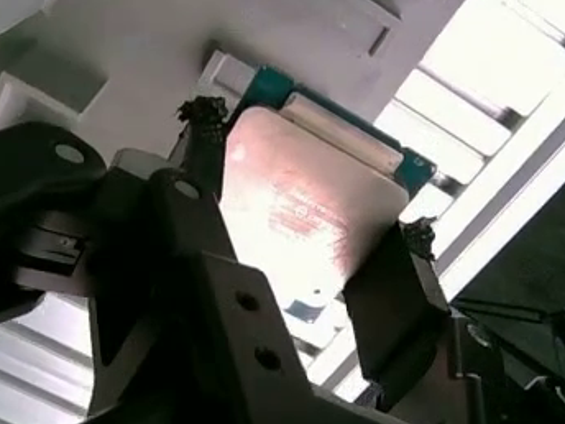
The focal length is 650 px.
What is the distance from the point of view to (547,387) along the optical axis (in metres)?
0.112

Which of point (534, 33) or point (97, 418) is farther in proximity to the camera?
point (534, 33)

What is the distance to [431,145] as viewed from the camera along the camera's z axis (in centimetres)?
30.3

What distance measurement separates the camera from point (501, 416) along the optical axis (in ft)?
0.309

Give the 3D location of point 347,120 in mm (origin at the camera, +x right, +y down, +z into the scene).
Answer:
(14, -19, 140)

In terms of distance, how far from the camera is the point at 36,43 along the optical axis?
0.276 m

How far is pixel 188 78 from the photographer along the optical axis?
282 mm

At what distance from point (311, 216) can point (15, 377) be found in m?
0.304

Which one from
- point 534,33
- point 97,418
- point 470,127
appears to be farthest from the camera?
point 470,127

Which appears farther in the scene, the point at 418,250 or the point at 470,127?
the point at 470,127

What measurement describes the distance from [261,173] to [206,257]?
0.053 meters

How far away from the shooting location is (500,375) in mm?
109

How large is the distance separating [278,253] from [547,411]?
2.61 inches

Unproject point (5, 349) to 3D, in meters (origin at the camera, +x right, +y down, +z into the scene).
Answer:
(-0.161, 0.080, 0.369)

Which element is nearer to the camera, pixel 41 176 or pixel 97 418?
pixel 97 418

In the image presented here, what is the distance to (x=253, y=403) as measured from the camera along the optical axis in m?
0.070

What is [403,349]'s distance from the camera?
0.128 metres

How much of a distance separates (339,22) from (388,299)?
0.151 meters

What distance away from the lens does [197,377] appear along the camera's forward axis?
3.06 inches

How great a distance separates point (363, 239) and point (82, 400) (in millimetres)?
297

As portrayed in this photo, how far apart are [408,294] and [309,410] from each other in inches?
2.53

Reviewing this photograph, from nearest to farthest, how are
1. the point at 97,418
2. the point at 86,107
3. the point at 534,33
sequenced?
the point at 97,418, the point at 86,107, the point at 534,33

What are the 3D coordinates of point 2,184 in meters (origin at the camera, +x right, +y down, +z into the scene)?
(-0.040, -0.004, 0.091)
